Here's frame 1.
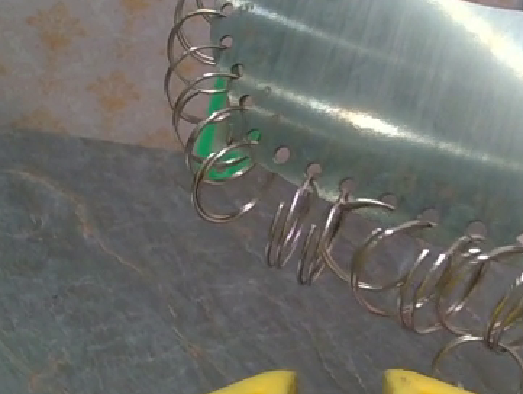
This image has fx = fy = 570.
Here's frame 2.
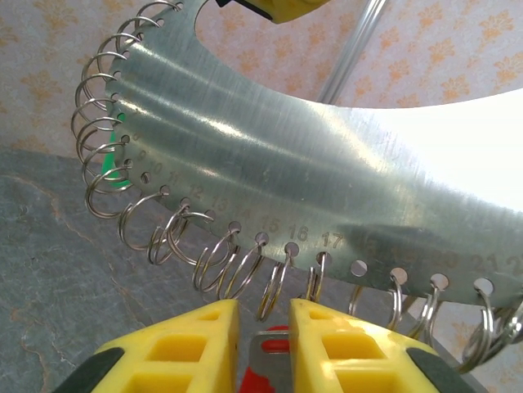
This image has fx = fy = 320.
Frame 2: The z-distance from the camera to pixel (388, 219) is 87 millimeters.
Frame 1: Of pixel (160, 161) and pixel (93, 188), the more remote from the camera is pixel (160, 161).
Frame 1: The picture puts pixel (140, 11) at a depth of 667 millimeters.
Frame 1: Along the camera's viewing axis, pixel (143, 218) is 543 millimeters out.
